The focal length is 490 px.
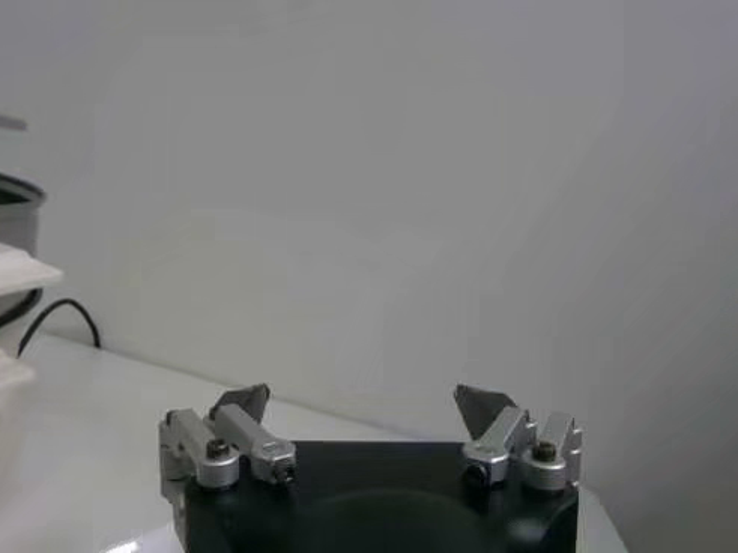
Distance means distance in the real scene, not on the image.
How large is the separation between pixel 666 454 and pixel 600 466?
0.226 ft

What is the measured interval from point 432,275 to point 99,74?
1.492 ft

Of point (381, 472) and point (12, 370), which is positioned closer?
point (381, 472)

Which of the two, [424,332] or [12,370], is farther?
[424,332]

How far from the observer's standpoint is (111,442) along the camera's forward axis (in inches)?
17.32

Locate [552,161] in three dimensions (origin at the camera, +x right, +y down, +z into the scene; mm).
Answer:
(186, -117, 511)

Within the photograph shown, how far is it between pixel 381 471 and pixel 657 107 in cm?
49.2

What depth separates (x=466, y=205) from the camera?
0.528 metres

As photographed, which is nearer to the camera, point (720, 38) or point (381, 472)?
point (381, 472)

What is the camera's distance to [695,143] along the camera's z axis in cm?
49.3

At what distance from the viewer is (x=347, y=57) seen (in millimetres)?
519

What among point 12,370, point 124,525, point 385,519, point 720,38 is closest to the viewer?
point 385,519

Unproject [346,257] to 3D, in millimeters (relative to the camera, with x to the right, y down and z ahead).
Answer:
(-26, -21, 554)

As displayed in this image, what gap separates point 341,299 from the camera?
564 mm

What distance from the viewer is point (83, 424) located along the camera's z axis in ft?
1.499

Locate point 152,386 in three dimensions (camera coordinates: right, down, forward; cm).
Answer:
(-25.0, 12.7, 55.1)

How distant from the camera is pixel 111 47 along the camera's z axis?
1.819 feet

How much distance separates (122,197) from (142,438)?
29.0 centimetres

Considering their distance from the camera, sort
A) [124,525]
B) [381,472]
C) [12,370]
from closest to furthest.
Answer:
1. [381,472]
2. [12,370]
3. [124,525]

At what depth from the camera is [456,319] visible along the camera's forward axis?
552 millimetres

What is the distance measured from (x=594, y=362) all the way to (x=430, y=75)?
0.351 m

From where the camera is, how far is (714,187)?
1.634ft

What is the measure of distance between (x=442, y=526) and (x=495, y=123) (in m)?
0.456
